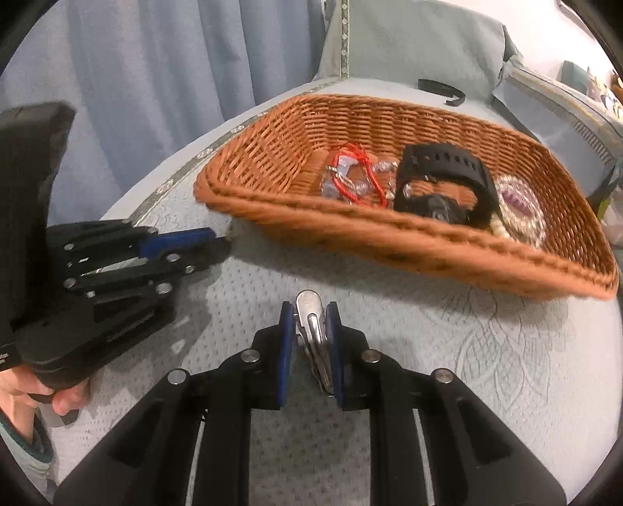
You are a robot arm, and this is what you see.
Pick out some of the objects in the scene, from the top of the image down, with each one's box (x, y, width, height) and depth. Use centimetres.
black strap: [418, 79, 48, 28], 61.0 cm
brown wicker basket: [194, 95, 424, 205], 17.7 cm
red string bracelet: [331, 143, 57, 65], 19.2 cm
black strap: [394, 144, 105, 82], 9.6 cm

